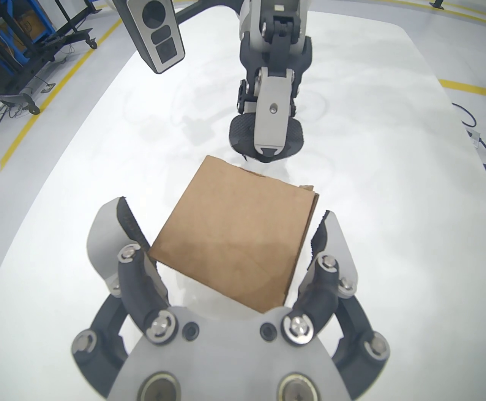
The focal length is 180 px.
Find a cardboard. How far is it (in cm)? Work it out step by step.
Location: (235, 231)
Endpoints: (172, 212), (299, 253)
Span in pixels = sqrt((299 - 172)^2 + (253 - 212)^2) = 133 px
Physical span ≈ 7.9 cm
Depth = focal length * physical span / span in pixels = 180 * 7.9 / 133 = 10.7 cm
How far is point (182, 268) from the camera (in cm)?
9.8
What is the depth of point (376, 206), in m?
0.19
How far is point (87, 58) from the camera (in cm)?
165.8
